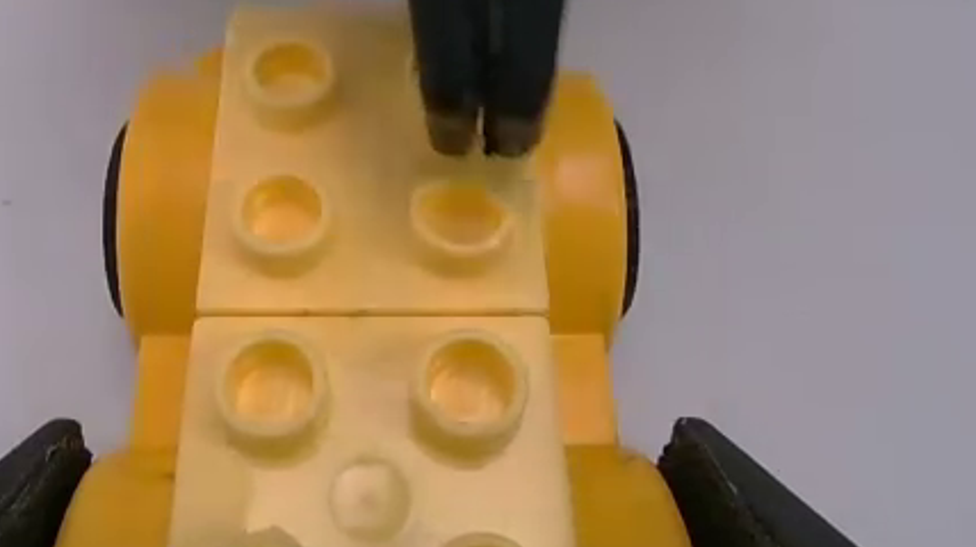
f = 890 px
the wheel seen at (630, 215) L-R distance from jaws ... Right 3 cm.
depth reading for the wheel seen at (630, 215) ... 10 cm.
